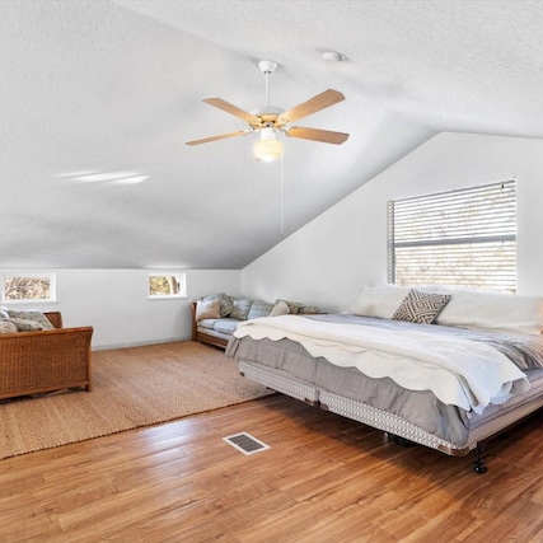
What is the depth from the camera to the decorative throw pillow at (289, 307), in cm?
574.2
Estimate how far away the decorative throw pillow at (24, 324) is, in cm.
390.2
